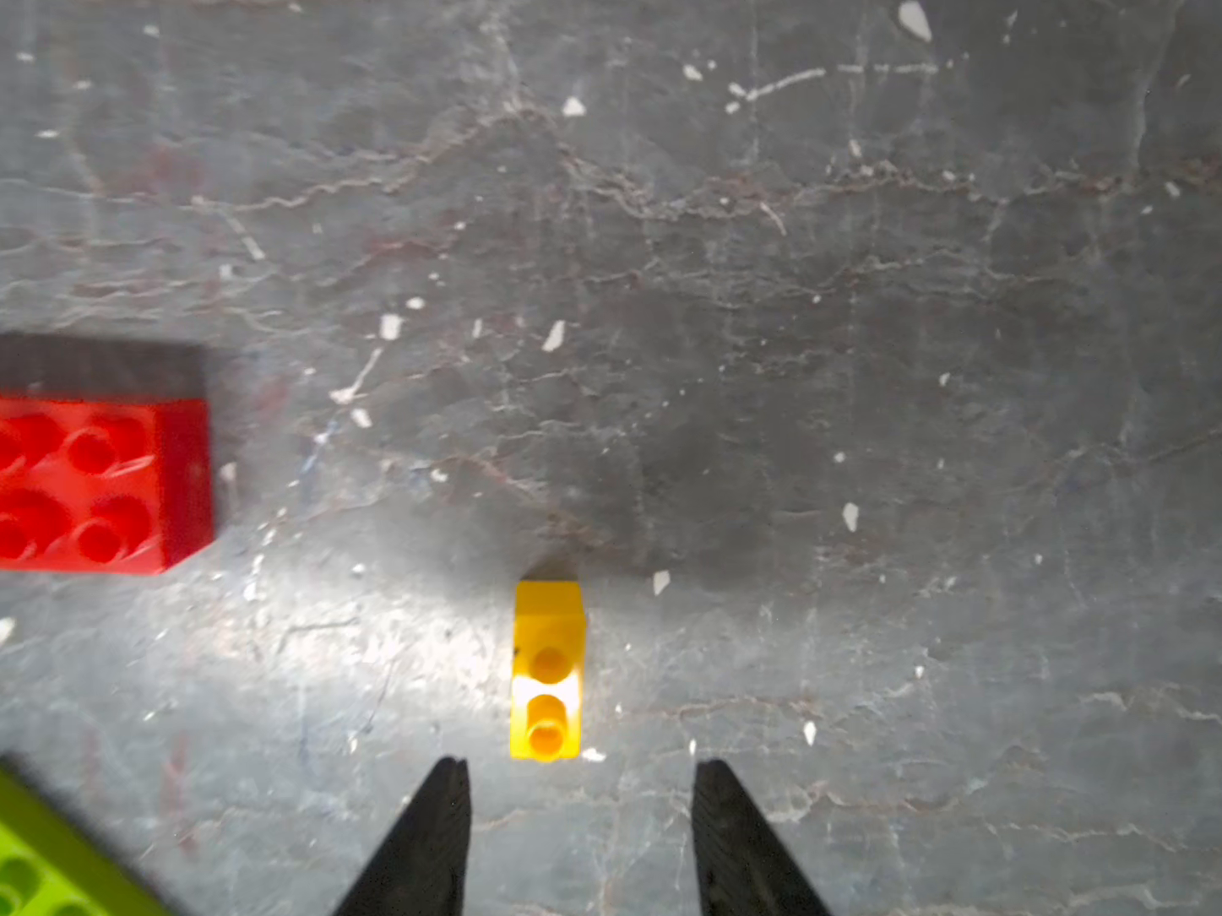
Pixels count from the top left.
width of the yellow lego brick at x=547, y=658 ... 0.015 m
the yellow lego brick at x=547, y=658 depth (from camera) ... 0.119 m
